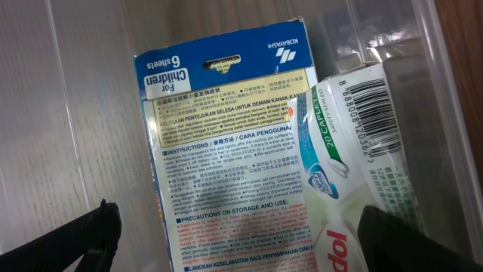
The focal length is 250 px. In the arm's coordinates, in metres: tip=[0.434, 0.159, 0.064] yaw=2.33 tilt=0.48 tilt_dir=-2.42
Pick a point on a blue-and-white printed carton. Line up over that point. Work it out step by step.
Blue-and-white printed carton: pixel (219, 166)
Where the gripper would land: (237, 202)
Gap right in the picture ~ -0.010 m
Gap up in the picture ~ 0.020 m
Picture right, in the arm's axes = (cos(yaw), sin(yaw)) = (cos(2.33), sin(2.33)) = (-0.688, 0.725)
Picture up, in the arm's axes = (-sin(yaw), cos(yaw)) = (-0.725, -0.688)
Move = gap right * picture right + gap up * picture up = -0.010 * (-0.688, 0.725) + 0.020 * (-0.725, -0.688) = (-0.008, -0.021) m
Goal = tip + move = (0.434, 0.159) + (-0.008, -0.021) = (0.426, 0.138) m
Length of the move = sqrt((-0.008)**2 + (-0.021)**2) = 0.022 m
Lined up before the move (within 0.02 m)? 0.022 >= 0.02, so no
